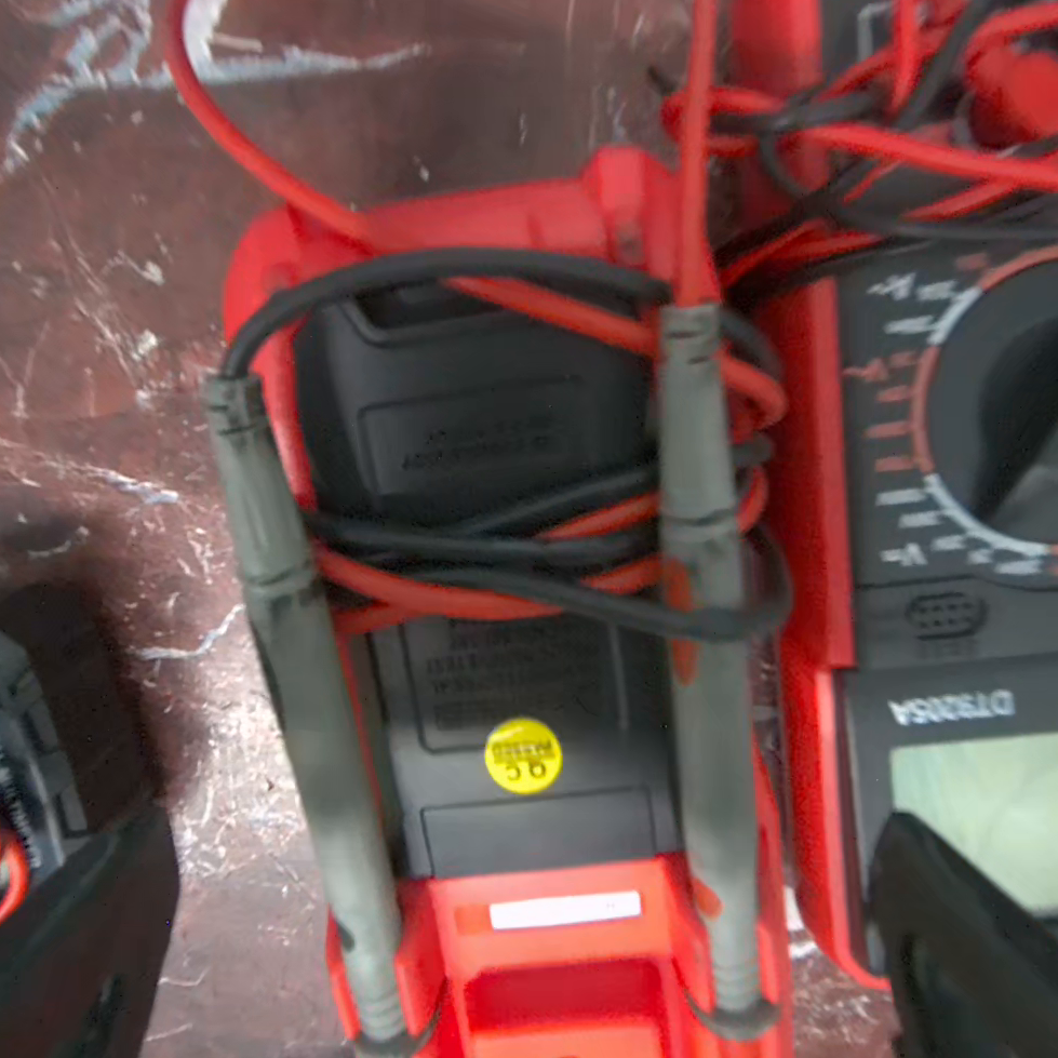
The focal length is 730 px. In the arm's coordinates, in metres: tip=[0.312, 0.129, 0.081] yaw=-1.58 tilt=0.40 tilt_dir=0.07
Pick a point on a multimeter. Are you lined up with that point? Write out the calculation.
Multimeter: pixel (1043, 441)
Spot straight below the gripper: (519, 766)
Gap right in the image ≈ 0.085 m
Gap up in the image ≈ 0.048 m
Image right, in the arm's axes = (cos(yaw), sin(yaw)) = (cos(-1.58), sin(-1.58)) = (-0.009, -1.000)
Image up, in the arm's axes = (-sin(yaw), cos(yaw)) = (1.000, -0.009)
Move = gap right × image right + gap up × image up = 0.085 × (-0.009, -1.000) + 0.048 × (1.000, -0.009) = (0.047, -0.085) m
Goal = tip + move = (0.312, 0.129) + (0.047, -0.085) = (0.359, 0.044) m
Distance to move = √(0.047² + (-0.085)²) = 0.097 m
Lined up (within 0.02 m)? 0.097 ≥ 0.02, so no
